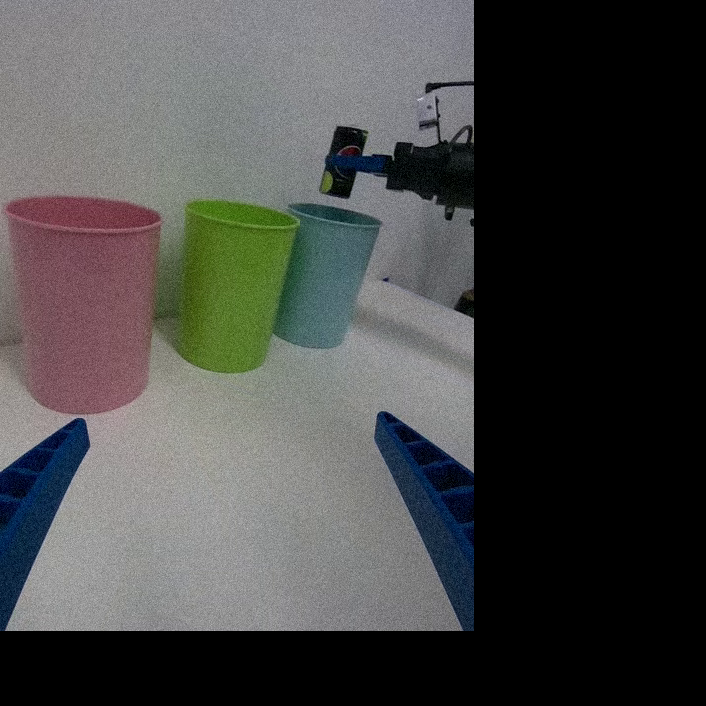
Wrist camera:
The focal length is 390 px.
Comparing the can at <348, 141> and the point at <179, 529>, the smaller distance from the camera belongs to the point at <179, 529>.
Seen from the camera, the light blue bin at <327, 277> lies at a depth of 0.573 meters.
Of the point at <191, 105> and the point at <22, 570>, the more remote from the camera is the point at <191, 105>.
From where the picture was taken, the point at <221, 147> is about 0.592 meters away.
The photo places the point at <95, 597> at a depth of 0.274 meters.
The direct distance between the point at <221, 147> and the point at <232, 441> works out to 0.431 meters.
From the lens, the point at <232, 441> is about 0.421 meters away.
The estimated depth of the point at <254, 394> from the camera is 0.501 meters.
